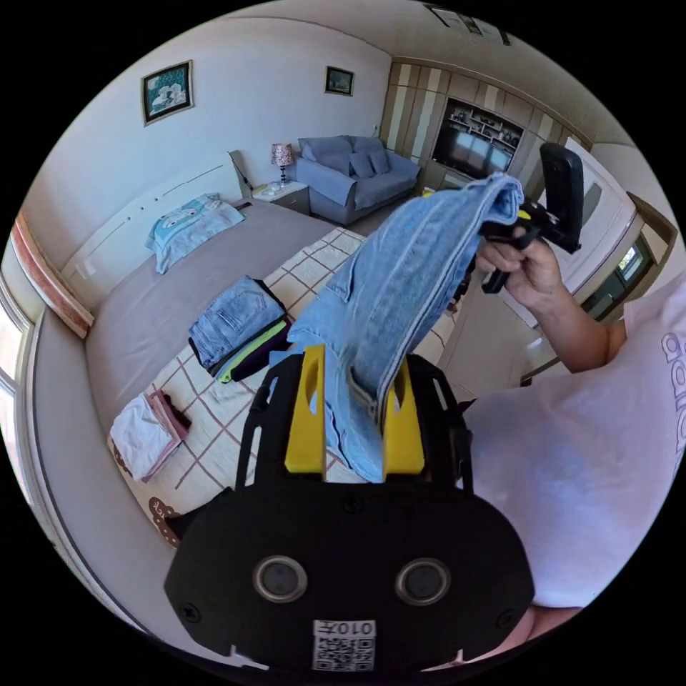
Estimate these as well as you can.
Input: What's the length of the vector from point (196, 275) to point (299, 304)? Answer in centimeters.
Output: ~89.2 centimeters
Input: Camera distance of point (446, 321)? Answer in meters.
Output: ~1.079 meters
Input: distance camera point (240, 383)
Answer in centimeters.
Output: ~84.5 centimeters
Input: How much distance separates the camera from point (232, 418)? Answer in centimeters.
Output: ~76.8 centimeters
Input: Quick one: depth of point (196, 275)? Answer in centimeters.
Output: ~117.1 centimeters
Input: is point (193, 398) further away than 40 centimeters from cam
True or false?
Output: true
